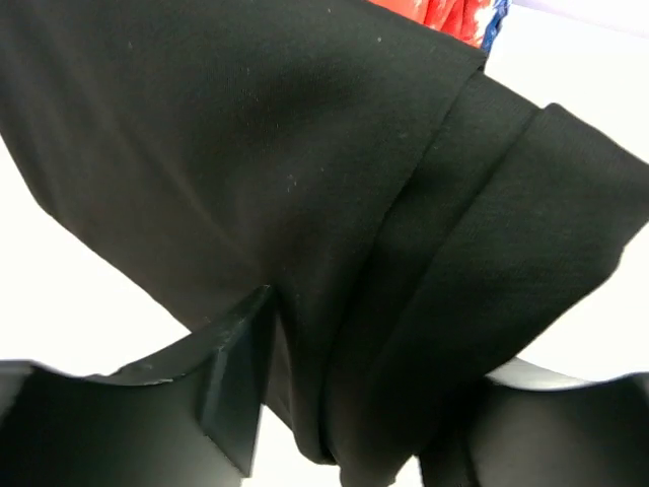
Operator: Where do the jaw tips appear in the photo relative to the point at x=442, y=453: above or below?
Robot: above
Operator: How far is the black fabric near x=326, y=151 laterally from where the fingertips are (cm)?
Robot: 0.2cm to the left
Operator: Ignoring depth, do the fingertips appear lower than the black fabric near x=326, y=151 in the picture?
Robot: yes
